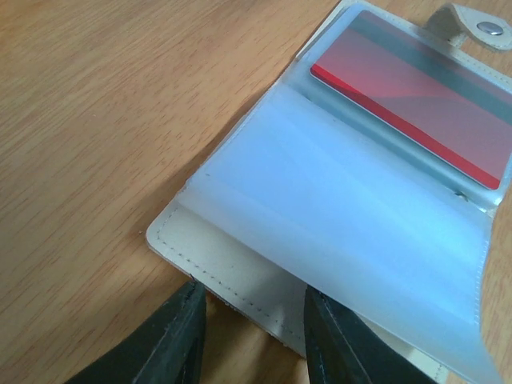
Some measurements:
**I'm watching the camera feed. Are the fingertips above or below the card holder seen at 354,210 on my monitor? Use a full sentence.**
The fingertips appear below the card holder seen at 354,210 in the photo.

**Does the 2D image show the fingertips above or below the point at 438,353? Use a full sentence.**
In the 2D image, the fingertips are above the point at 438,353.

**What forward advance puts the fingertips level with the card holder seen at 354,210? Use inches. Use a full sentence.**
The along-axis distance from the fingertips to the card holder seen at 354,210 works out to 0.9 in.

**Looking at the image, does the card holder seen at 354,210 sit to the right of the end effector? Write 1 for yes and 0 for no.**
1

